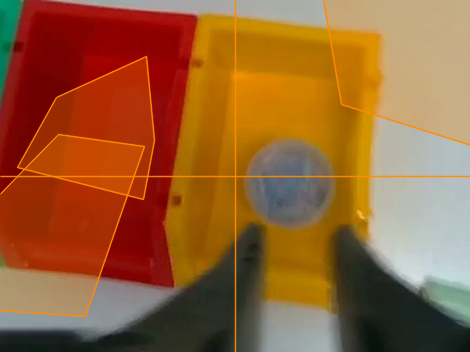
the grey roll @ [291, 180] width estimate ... 57 mm
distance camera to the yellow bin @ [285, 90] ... 419 mm
